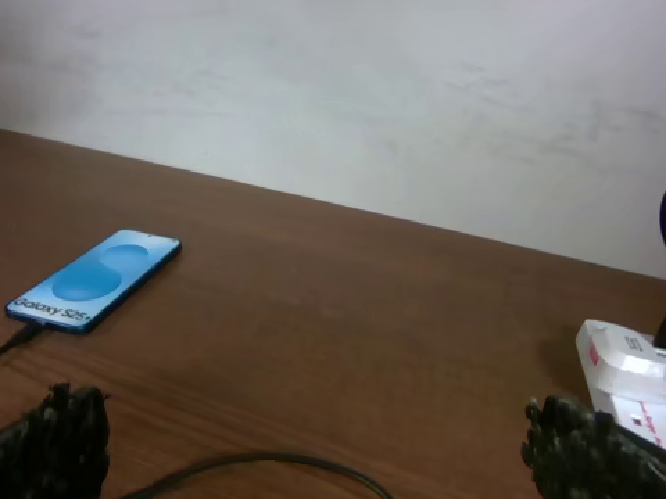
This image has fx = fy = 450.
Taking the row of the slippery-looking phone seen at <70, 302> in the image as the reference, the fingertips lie below it.
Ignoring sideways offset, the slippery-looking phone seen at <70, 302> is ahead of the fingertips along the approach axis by 0.25 meters.
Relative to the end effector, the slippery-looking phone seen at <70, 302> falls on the left.
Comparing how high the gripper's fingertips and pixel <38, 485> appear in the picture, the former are higher.
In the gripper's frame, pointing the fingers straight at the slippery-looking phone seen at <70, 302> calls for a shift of 0.21 meters left and 0.12 meters down.
